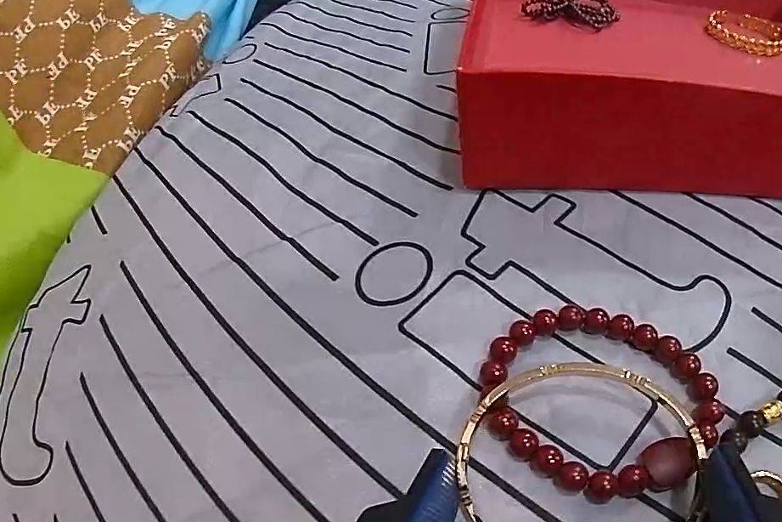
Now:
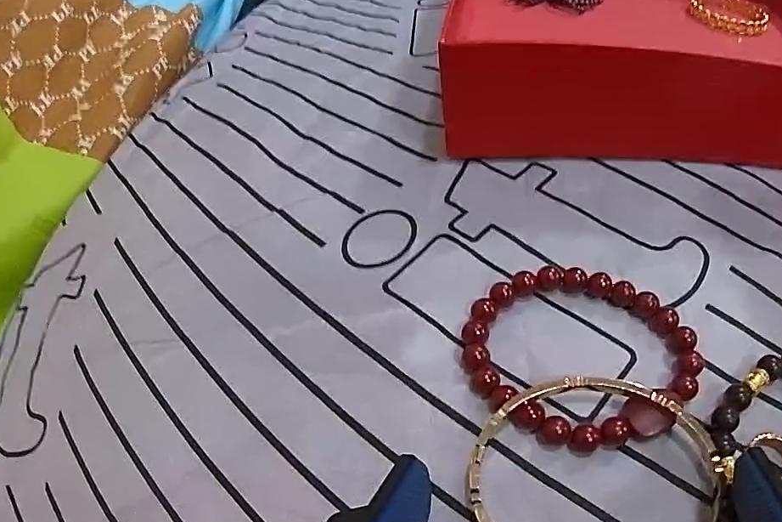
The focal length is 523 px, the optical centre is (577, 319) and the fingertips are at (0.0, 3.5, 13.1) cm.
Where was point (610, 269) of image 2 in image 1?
[632, 310]
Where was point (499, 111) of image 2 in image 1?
[517, 139]
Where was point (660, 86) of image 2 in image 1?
[680, 117]
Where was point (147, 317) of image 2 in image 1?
[154, 348]
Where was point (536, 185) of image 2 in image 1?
[554, 219]
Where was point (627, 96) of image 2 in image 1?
[649, 129]
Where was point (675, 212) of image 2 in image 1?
[696, 248]
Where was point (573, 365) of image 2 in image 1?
[593, 411]
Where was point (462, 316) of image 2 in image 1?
[480, 356]
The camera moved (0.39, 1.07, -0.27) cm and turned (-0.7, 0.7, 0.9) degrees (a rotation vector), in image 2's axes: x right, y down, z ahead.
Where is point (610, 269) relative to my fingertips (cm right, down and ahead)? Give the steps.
Same point in image 1: (632, 310)
Lens distortion: small
Without the rotation = (632, 310) rotated by (0.7, -0.7, -0.9) degrees = (625, 303)
Shift in y = 303 - 269 = 34 px
Pixels from centre = 303 - 319 = -16 px
Depth = (focal length * move down - pixels from centre * move ahead) / shift = (523 * 1.07 - (-16) * (-0.27)) / 34 = (559.61 - 4.32) / 34 = 555.29 / 34 = 16.3 cm
Right of the camera = (x - centre x) * depth / focal length = (610 - 577) * 16.3 / 523 = 1.0 cm
Down from the camera = (y - centre y) * depth / focal length = (269 - 319) * 16.3 / 523 = -1.6 cm
Offset = (right, down, depth) - fingertips = (1.0, -1.6, 16.3) - (0.0, 3.5, 13.1) = (1.0, -5.1, 3.2) cm
Between the fingers? no
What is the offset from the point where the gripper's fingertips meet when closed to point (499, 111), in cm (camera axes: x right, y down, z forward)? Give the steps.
Same point in image 1: (517, 139)
Lens distortion: too large to triangulate
Estimated depth ~ 17.2 cm
Right of the camera ~ -2.7 cm
Down from the camera ~ -7.3 cm
Offset = (right, down, depth) - fingertips = (-2.7, -7.3, 17.2) - (0.0, 3.5, 13.1) = (-2.7, -10.8, 4.1) cm
Between the fingers? no
